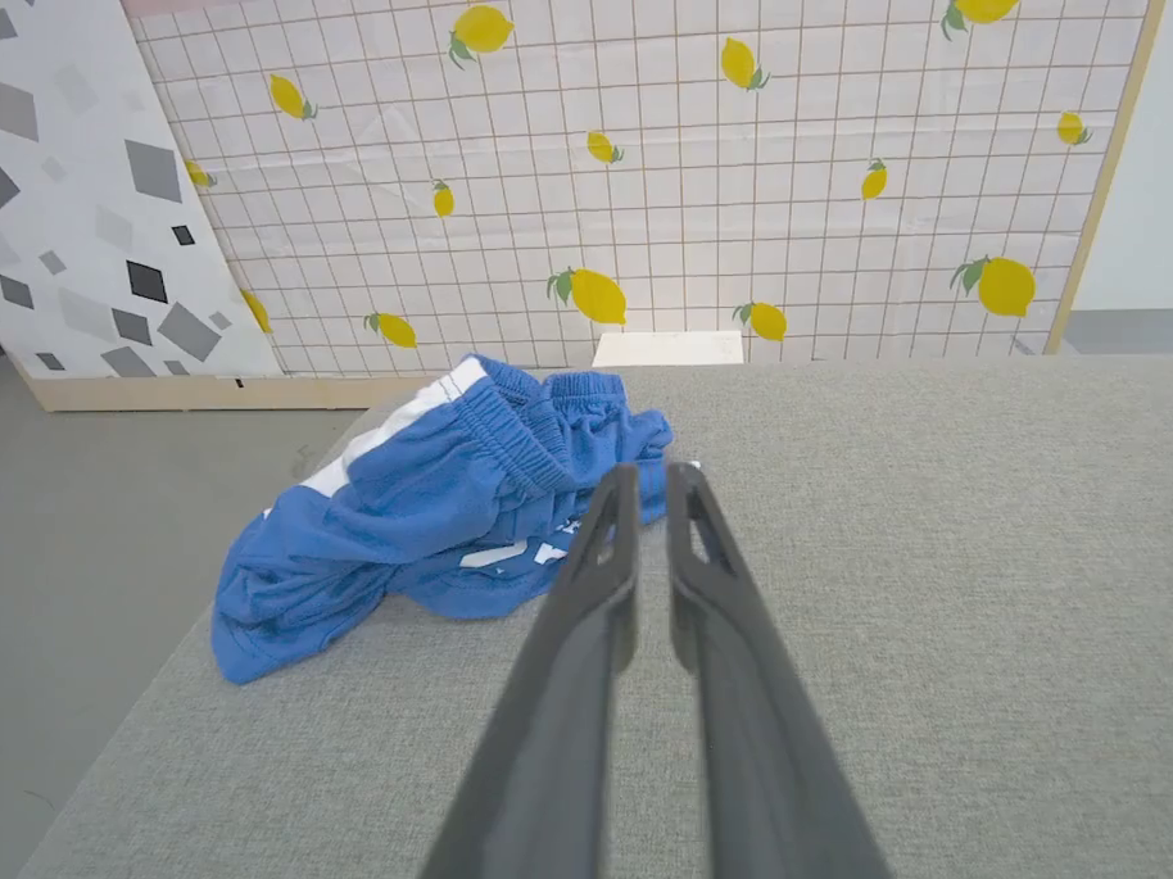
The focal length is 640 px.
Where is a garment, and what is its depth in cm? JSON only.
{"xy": [433, 517], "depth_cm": 25.6}
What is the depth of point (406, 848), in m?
0.218
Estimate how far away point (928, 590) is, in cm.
27.5
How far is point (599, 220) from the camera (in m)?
0.898
